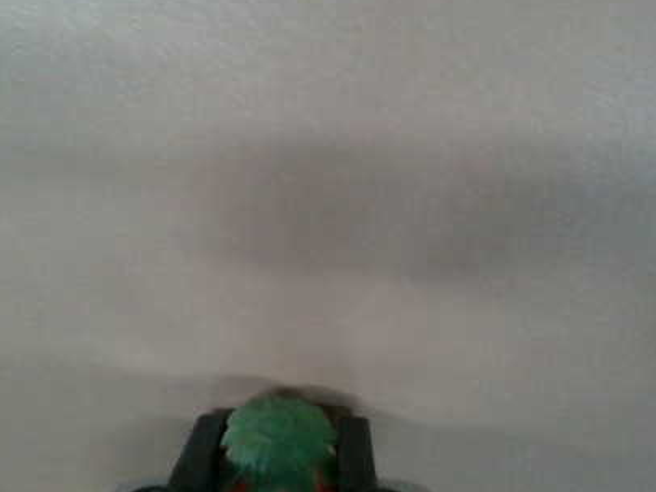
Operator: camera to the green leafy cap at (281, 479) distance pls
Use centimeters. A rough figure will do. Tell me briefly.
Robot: In this image, the depth of the green leafy cap at (281, 479) is roughly 13cm.
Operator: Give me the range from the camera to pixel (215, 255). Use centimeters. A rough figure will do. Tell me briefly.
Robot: Pixel (215, 255) appears at a camera distance of 15cm.
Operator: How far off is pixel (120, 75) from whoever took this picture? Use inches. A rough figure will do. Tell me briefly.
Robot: From the lens, pixel (120, 75) is about 5in away.
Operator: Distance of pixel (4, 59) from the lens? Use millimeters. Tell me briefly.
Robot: In this image, the depth of pixel (4, 59) is roughly 138mm.
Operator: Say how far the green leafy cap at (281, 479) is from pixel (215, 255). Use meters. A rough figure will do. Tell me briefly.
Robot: Going straight from the green leafy cap at (281, 479) to pixel (215, 255) covers 0.05m.
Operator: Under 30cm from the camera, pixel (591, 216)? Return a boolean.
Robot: true
